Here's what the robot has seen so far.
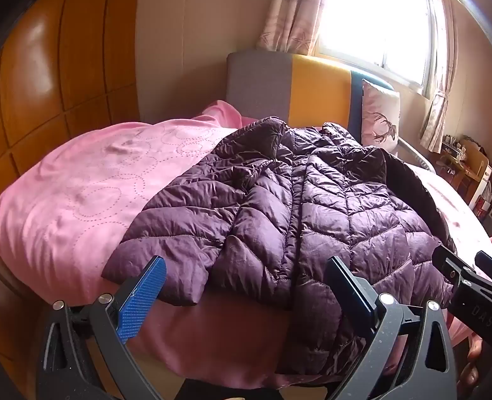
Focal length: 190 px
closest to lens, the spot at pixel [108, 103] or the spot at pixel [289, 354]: the spot at pixel [289, 354]
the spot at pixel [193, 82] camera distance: 1239 mm
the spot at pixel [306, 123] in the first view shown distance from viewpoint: 1069 mm
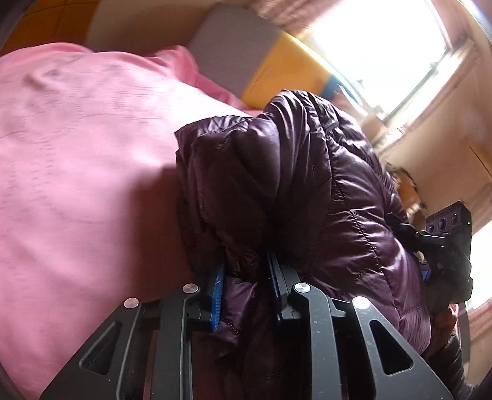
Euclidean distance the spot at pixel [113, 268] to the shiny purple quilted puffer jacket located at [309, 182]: 147 mm
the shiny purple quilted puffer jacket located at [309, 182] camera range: 113 mm
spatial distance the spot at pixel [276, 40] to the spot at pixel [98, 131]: 1000 mm
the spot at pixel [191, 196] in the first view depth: 265 mm
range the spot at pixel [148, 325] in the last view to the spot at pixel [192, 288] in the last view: 26 mm
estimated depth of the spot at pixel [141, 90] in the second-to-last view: 1289 mm
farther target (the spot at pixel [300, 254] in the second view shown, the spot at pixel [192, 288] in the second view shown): the spot at pixel [300, 254] in the second view shown
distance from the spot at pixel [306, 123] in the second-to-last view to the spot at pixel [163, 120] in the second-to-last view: 1133 mm
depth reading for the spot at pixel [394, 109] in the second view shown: 1374 mm
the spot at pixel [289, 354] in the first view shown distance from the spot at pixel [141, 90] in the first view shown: 1813 mm
